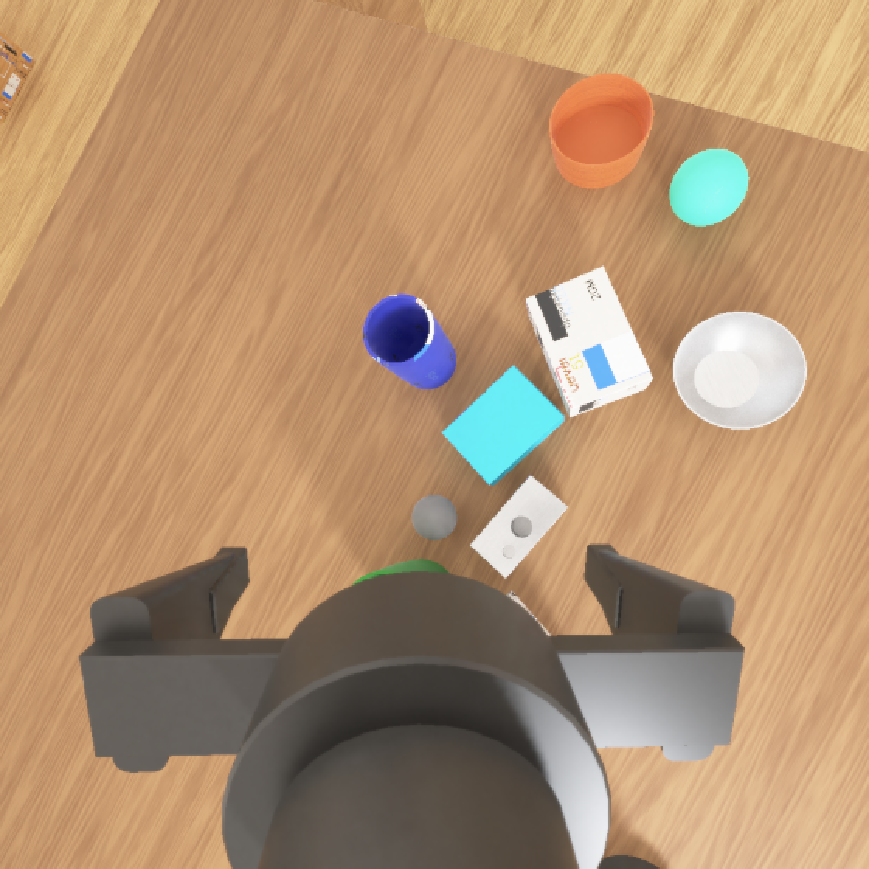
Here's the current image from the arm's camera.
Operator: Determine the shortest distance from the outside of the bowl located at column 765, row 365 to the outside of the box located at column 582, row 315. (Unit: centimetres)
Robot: 1.8
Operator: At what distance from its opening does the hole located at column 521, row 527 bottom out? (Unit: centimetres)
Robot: 2.2
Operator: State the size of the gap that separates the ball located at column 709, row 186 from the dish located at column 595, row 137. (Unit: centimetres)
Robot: 4.0
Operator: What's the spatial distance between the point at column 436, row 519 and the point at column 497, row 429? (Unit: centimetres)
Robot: 9.9
